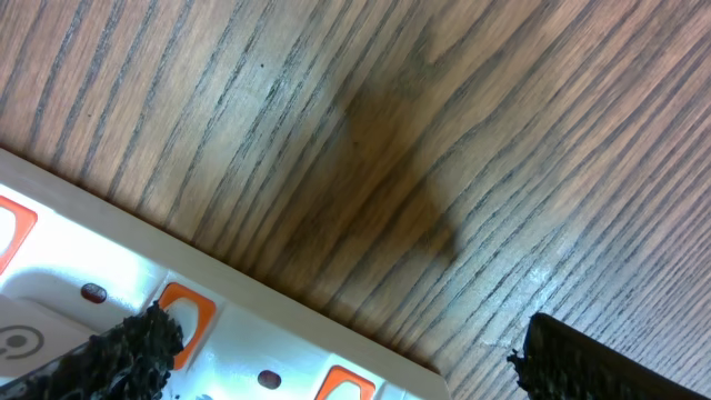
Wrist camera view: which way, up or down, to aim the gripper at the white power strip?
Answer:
Down.
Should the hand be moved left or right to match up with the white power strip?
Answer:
Left.
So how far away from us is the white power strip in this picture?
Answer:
10 cm.
